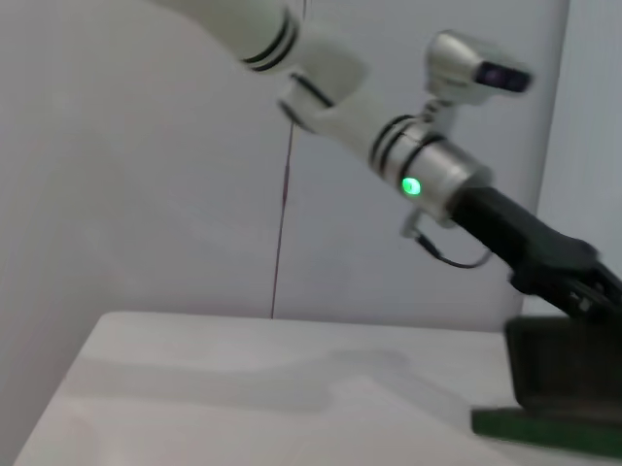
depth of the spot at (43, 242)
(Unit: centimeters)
The depth is 73.4 cm.

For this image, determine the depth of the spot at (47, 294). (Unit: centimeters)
About 74.9 cm from the camera.

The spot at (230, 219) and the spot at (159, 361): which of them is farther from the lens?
The spot at (230, 219), I'd say.

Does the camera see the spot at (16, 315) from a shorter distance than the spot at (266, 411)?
No.

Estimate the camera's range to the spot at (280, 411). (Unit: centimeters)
It's roughly 55.9 cm from the lens.

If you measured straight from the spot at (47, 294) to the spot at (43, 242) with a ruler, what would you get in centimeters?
It's about 6.8 cm.

